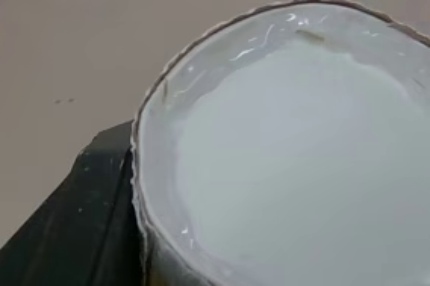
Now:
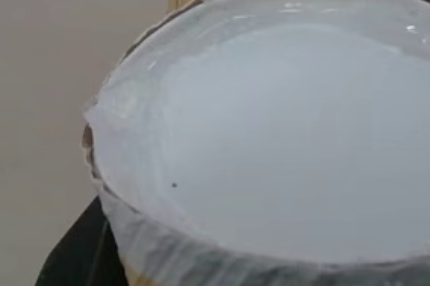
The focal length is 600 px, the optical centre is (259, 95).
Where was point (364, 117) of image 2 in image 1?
out of view
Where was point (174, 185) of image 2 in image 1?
moved
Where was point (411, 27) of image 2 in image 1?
moved
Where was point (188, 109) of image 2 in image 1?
moved
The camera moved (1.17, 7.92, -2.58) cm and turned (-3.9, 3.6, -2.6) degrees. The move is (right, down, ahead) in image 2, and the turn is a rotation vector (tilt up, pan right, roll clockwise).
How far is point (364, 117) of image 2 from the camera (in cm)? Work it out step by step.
Same point in image 1: out of view, so can't triangulate
Depth by eye ≈ 7.1 cm
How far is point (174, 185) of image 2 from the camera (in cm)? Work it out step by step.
Same point in image 1: it moved, so can't triangulate
Depth by eye ≈ 6.2 cm
